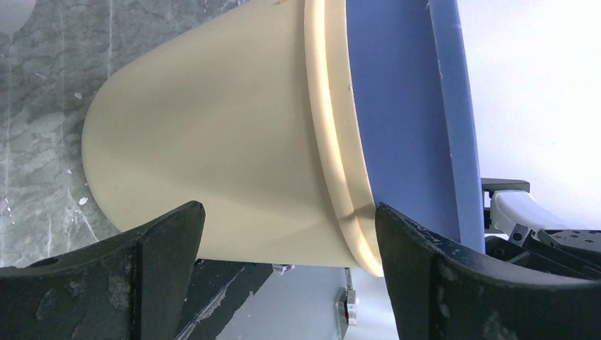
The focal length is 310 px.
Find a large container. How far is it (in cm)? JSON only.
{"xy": [274, 120], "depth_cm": 14.8}
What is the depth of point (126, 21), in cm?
31.0
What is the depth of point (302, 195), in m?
0.16
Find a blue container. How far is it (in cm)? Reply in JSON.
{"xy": [405, 39], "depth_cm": 11.9}
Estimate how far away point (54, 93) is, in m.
0.26
